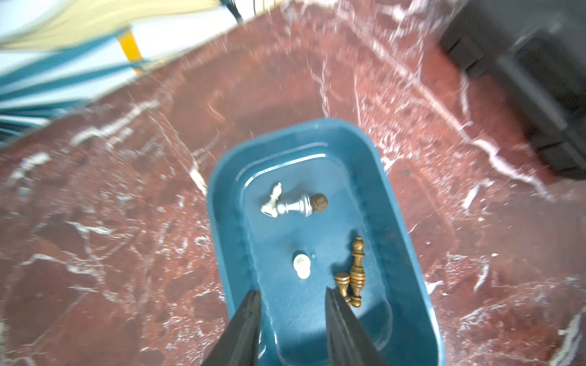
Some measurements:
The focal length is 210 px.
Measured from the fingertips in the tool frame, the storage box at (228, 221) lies 6.5cm to the left, 4.0cm down and 10.7cm forward.
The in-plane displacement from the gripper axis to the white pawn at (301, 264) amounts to 0.9cm to the right and 9.2cm down.
